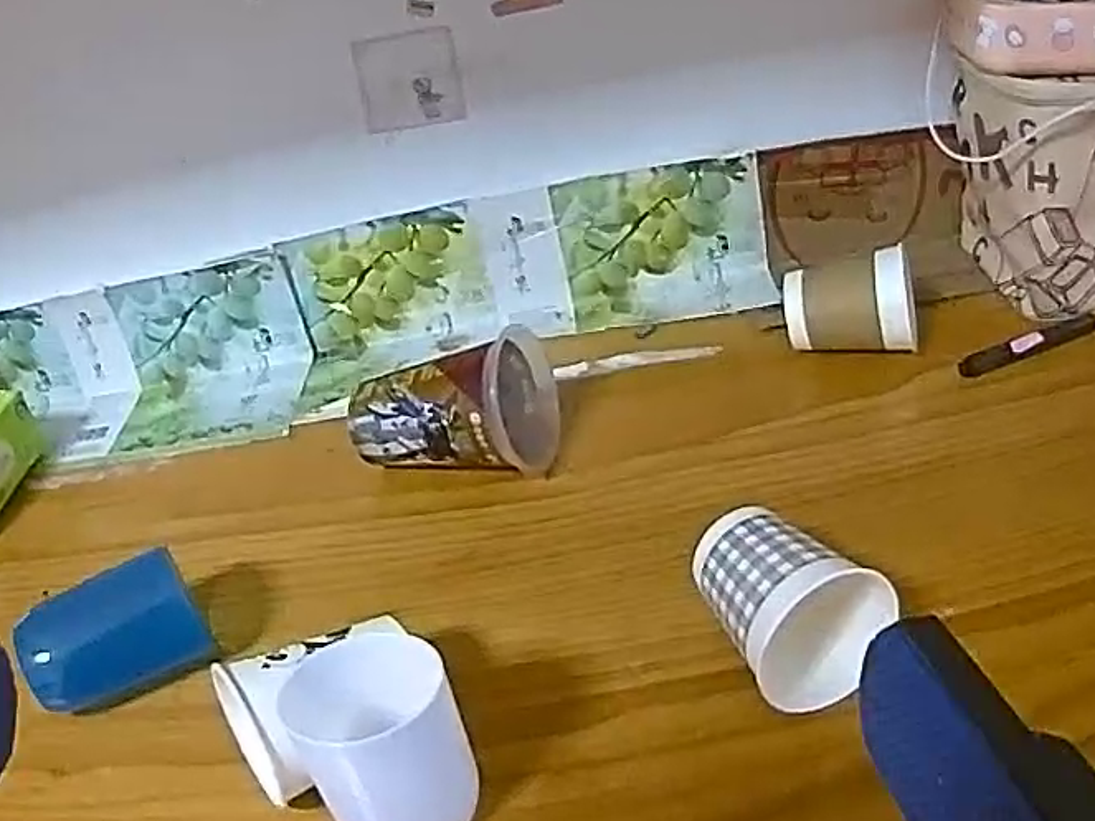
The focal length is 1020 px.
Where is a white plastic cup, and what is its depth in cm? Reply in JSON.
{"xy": [382, 742], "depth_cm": 34.8}
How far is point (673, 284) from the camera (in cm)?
75.4
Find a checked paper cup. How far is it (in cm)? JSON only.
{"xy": [791, 602], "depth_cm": 37.9}
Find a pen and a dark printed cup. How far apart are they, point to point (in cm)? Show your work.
Pen: pixel (1031, 346), depth ≈ 56.7 cm
Dark printed cup: pixel (464, 412), depth ≈ 57.7 cm
Difference in the image plane ≈ 36.1 cm
Depth difference = 57.7 − 56.7 = 1.0 cm
Straight-line distance = √(difference in the image plane² + depth difference²) = √(36.1² + 1.0²) = 36.1 cm
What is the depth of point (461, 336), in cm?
78.4
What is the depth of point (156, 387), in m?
0.822
